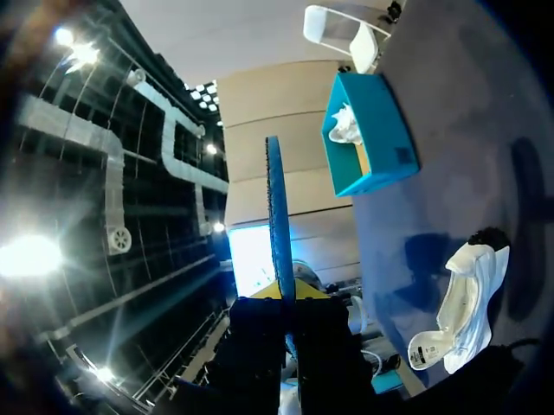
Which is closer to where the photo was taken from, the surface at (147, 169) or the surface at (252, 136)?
Between the surface at (147, 169) and the surface at (252, 136), the one closer to the camera is the surface at (252, 136).
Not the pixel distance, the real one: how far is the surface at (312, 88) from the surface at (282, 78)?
In the real scene, the surface at (312, 88) and the surface at (282, 78) are separated by 1.5 feet, point to point.
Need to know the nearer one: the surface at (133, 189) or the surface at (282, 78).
Of the surface at (133, 189) and the surface at (282, 78), the lower depth value goes to the surface at (282, 78).
